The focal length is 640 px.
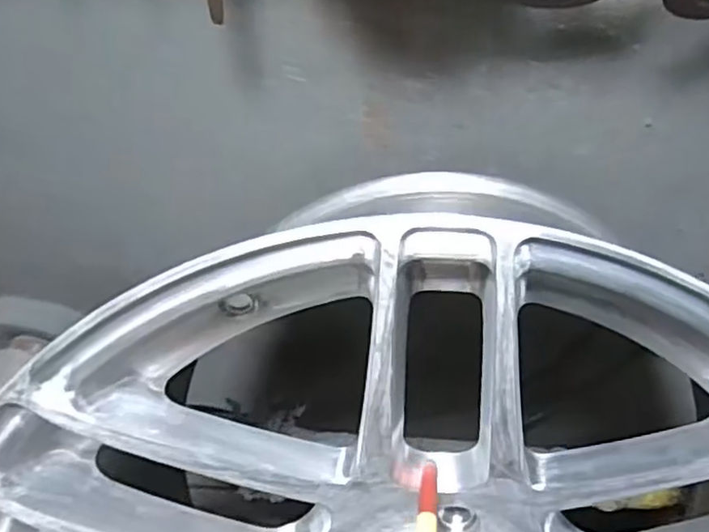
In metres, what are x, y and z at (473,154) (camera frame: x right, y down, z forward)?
(0.106, -0.099, 0.546)

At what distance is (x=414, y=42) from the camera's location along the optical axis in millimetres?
472

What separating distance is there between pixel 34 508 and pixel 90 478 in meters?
0.03

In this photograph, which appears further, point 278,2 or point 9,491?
point 278,2

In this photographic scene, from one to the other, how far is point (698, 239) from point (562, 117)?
22.0cm

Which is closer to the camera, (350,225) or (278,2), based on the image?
(350,225)

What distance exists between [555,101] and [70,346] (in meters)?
0.38

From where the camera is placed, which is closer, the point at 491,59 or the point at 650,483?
the point at 650,483

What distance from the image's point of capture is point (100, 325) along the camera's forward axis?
0.29 meters

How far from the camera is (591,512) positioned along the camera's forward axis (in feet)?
1.92

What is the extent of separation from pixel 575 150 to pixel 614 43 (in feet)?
0.34

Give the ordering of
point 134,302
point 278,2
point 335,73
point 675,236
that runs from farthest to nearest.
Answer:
point 675,236
point 335,73
point 278,2
point 134,302

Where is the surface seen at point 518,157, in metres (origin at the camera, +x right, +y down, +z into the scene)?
(0.145, -0.096, 0.538)

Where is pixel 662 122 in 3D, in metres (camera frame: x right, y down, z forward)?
(0.259, -0.121, 0.492)

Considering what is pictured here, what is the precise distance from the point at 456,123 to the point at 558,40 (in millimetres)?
110

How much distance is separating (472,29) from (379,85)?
90 mm

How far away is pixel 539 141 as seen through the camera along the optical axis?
523 millimetres

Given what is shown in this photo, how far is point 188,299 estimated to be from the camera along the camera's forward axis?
0.29m

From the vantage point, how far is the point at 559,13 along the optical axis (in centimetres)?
43.6

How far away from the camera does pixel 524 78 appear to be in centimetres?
48.3

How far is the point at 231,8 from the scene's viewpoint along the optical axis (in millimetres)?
474

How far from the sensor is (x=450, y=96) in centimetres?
50.7

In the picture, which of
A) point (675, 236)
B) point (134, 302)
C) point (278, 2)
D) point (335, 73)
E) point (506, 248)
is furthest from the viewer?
point (675, 236)
